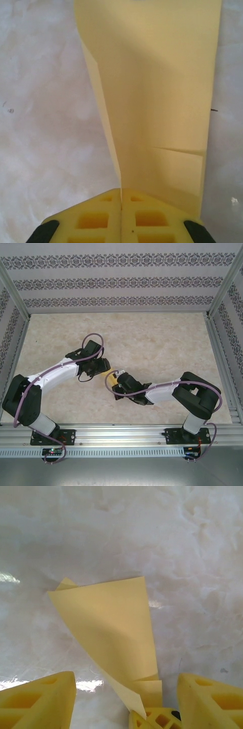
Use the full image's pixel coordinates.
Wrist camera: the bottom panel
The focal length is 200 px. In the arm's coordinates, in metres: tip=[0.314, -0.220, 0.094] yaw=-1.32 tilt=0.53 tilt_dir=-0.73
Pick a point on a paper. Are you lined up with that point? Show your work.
Paper: at (111, 623)
Going straight down, the gripper lands at: (83, 634)
Error right in the picture ≈ 0.024 m
Error up in the picture ≈ 0.008 m
Picture right, in the arm's axes = (cos(yaw), sin(yaw)) = (cos(-1.32), sin(-1.32)) = (0.248, -0.969)
Picture up, in the arm's axes = (-sin(yaw), cos(yaw)) = (0.969, 0.248)
Move = error right × picture right + error up × picture up = 0.024 × (0.248, -0.969) + 0.008 × (0.969, 0.248) = (0.014, -0.021) m
Goal = tip + move = (0.314, -0.220) + (0.014, -0.021) = (0.328, -0.241) m
Length of the move = √(0.014² + (-0.021)²) = 0.025 m
Lined up (within 0.02 m)? 0.025 ≥ 0.02, so no
